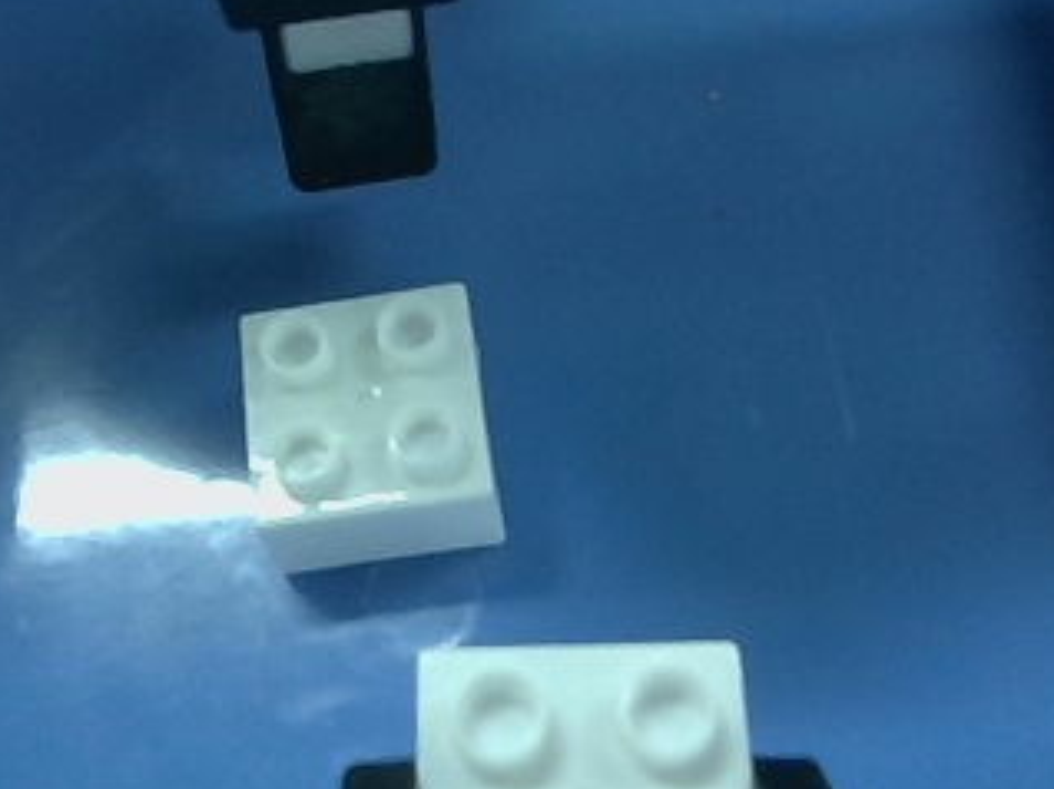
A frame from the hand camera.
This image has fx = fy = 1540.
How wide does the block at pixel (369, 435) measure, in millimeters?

32 mm

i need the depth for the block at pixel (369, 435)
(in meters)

0.205 m

